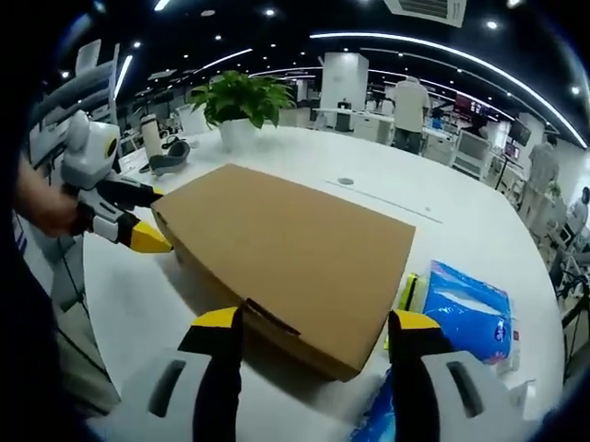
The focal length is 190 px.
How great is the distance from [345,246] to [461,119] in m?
3.43

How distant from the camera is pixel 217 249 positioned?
13.7 cm

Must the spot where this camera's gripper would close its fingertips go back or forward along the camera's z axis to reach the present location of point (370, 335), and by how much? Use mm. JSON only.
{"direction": "back", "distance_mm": 38}

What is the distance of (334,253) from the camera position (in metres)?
0.14

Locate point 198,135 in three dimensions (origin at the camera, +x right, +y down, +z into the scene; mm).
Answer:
(-725, -580, 1011)

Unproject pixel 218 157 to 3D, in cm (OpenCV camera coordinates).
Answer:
(-33.7, -24.9, 62.2)

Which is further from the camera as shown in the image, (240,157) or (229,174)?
(240,157)

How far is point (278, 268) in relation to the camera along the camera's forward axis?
12.6 centimetres

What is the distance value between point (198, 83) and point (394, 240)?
26.494 ft

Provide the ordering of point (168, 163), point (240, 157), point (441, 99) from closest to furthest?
point (168, 163), point (240, 157), point (441, 99)

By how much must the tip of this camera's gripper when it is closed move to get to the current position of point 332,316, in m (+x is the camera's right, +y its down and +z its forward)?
(0.001, -0.004, -0.028)

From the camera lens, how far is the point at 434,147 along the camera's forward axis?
2276mm

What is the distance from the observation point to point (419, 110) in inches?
72.84

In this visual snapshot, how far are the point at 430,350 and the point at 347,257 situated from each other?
0.09 metres

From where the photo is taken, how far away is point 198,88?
49.3cm

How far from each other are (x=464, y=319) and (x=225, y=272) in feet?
0.70

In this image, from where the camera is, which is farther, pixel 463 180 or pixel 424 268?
pixel 463 180

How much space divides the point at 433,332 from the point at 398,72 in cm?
699.4

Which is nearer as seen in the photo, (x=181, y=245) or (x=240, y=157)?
(x=181, y=245)

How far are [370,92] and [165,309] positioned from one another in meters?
6.67

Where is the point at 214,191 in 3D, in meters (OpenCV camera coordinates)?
(-0.113, -0.040, 0.207)

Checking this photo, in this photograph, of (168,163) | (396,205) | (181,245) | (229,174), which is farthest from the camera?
(168,163)

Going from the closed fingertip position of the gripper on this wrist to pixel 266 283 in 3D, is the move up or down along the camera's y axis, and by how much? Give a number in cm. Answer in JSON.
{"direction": "up", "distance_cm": 1.9}

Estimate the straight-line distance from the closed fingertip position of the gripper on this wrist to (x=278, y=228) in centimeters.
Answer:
7.1

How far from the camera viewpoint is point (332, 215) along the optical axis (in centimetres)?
17.6

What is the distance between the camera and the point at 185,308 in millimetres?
184

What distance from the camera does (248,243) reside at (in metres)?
0.14
